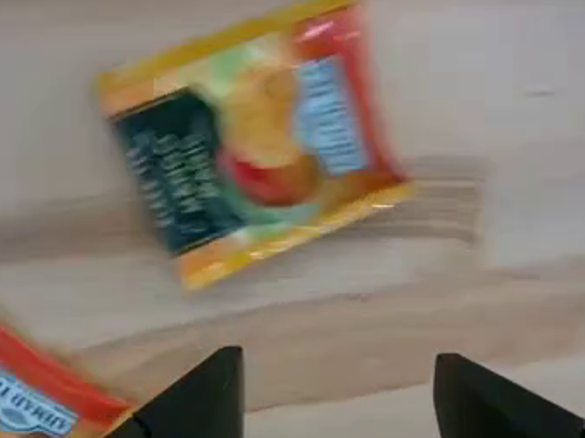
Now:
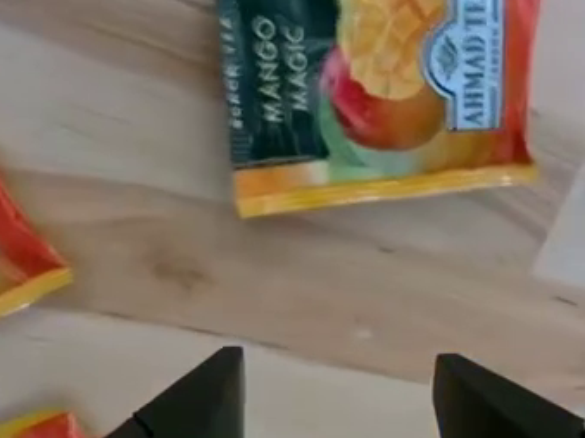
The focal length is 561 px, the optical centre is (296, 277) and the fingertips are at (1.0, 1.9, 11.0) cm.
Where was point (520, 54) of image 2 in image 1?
[364, 103]
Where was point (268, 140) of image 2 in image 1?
[195, 226]
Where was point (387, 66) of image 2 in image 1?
[267, 144]
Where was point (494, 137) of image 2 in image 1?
[369, 171]
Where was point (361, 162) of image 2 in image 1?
[275, 219]
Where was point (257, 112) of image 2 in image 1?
[180, 209]
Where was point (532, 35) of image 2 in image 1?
[371, 85]
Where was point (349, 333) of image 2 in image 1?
[361, 365]
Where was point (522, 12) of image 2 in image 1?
[355, 72]
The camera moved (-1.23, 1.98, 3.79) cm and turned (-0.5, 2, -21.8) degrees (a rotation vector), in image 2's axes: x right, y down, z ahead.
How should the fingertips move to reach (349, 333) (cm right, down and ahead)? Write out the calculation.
In image 1: (361, 365)
Lens distortion: small
Corrected for the turn = (361, 365) rotated by (0.5, -2, 21.8) degrees = (305, 374)
Disparity in x = 305 - 349 = -44 px
Pixels from centre = 305 - 296 = 9 px
Depth = (focal length × move right - pixels from centre × move ahead) / disparity = (561 × (-1.23) - 9 × 3.79) / (-44) = (-690.03 - 34.11) / (-44) = -724.14 / (-44) = 16.5 cm
Right of the camera = (x - centre x) × depth / focal length = (349 - 296) × 16.5 / 561 = 1.6 cm
Down from the camera = (y - centre y) × depth / focal length = (333 - 277) × 16.5 / 561 = 1.6 cm
Offset = (right, down, depth) - fingertips = (1.6, 1.6, 16.5) - (1.0, 1.9, 11.0) = (0.6, -0.3, 5.5) cm
If I closed now, would that point be between the fingertips? no
